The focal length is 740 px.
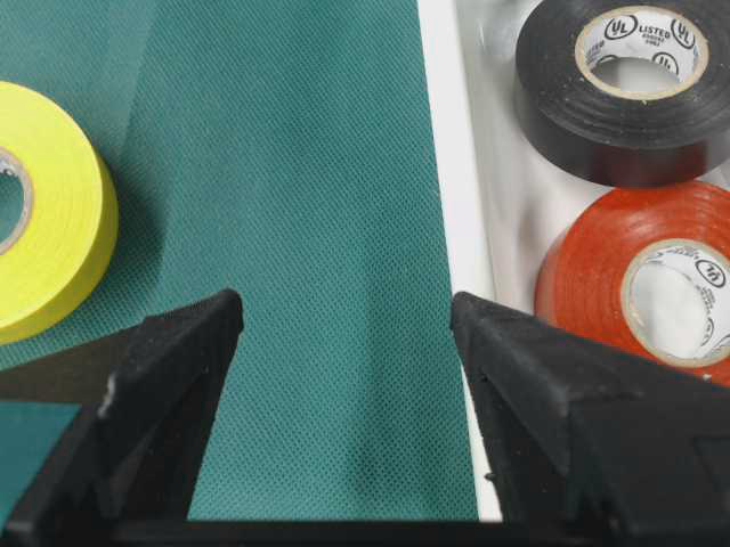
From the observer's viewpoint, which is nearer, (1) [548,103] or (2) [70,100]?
(1) [548,103]

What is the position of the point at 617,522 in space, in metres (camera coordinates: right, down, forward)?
(0.028, 0.026, 0.081)

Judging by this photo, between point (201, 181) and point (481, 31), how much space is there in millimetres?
105

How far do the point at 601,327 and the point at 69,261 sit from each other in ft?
0.485

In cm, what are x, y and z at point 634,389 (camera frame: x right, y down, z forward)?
(3.5, 1.3, 9.4)

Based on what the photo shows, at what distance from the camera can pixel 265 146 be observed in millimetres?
235

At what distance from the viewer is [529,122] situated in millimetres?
217

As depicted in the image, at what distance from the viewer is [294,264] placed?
0.739 feet

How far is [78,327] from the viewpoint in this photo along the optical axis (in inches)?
8.54

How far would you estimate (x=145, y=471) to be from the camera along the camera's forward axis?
0.120 meters

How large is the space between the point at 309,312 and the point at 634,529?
151 mm

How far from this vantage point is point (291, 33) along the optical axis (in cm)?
24.5

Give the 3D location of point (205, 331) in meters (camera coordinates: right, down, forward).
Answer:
(-0.027, 0.008, 0.129)

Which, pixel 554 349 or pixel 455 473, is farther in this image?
pixel 455 473

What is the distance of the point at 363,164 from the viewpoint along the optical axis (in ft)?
0.770

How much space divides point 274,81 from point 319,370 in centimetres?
9.6

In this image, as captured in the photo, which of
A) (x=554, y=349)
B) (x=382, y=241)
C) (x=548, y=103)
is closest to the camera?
(x=554, y=349)

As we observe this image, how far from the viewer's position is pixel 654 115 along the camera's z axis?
0.202 meters

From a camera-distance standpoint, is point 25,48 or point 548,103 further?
point 25,48

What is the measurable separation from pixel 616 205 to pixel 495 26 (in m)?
0.078

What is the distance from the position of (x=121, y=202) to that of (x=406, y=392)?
0.104 metres

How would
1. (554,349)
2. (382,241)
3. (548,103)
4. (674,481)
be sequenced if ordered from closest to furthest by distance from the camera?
1. (674,481)
2. (554,349)
3. (548,103)
4. (382,241)

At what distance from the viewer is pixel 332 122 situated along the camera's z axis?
23.8 cm
